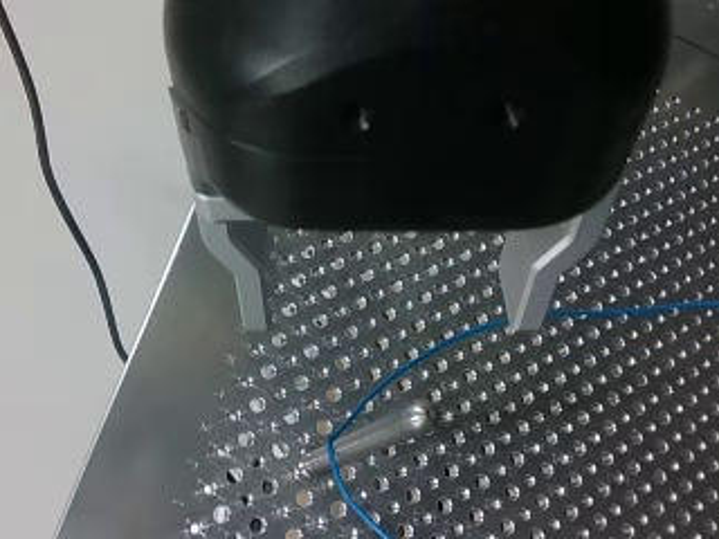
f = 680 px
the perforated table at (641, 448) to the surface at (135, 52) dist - 0.428 meters
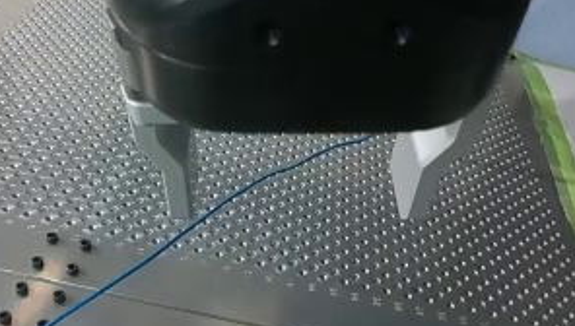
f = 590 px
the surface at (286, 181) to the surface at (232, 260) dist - 0.142 meters
